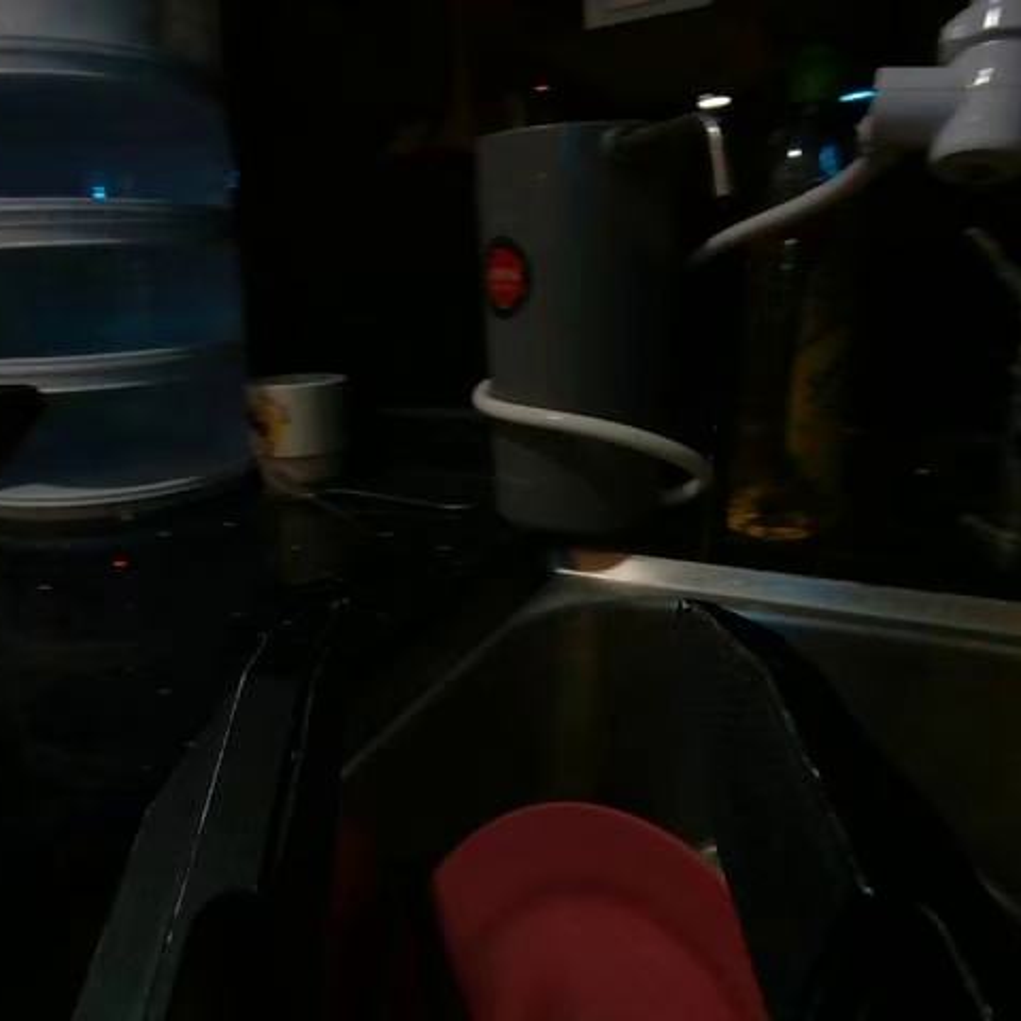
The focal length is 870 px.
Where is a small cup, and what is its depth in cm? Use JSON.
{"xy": [296, 409], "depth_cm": 67.6}
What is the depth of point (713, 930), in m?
0.294
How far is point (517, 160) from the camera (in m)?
0.491
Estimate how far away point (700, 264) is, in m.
0.508
